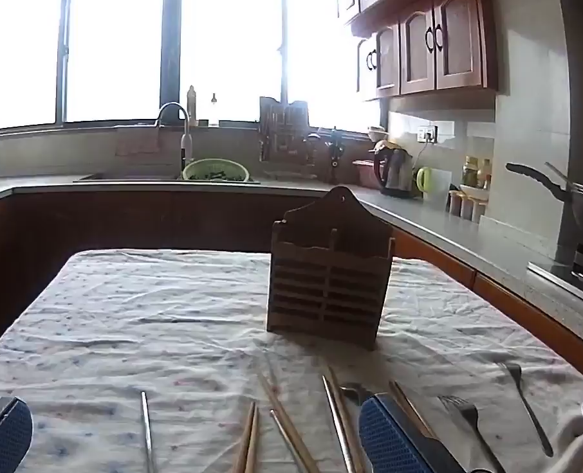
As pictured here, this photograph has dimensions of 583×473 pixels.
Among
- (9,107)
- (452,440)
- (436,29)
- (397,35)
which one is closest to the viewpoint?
(452,440)

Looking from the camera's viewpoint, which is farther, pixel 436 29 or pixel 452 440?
pixel 436 29

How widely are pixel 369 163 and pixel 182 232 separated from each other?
40.13 inches

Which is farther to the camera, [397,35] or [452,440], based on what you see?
[397,35]

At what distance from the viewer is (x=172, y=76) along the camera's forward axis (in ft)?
6.98

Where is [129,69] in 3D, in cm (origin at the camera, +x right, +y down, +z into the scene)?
(-90.1, -102.4, 208.0)

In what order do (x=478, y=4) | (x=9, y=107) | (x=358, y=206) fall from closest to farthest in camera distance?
(x=358, y=206) → (x=478, y=4) → (x=9, y=107)

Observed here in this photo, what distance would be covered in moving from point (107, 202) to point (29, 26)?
150.1cm

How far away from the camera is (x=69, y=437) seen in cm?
25.1

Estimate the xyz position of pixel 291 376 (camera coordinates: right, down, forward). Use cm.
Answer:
(0.4, 14.5, 39.9)

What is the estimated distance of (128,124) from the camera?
210.8 centimetres

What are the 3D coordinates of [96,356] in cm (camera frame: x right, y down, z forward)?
(-20.6, 12.9, 37.4)

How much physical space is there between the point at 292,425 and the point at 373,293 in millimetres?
201

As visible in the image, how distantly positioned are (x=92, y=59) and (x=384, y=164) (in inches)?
68.92

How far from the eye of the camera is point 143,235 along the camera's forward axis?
1562 millimetres

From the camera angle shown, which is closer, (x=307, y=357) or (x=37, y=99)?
(x=307, y=357)

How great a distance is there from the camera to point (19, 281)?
146.4 centimetres

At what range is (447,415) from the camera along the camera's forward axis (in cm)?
35.5

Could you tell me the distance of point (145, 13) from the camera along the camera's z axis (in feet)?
6.63

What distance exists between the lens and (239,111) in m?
2.27

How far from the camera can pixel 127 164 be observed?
1987 mm

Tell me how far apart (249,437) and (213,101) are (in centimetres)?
202.0

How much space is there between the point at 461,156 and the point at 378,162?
0.40 metres
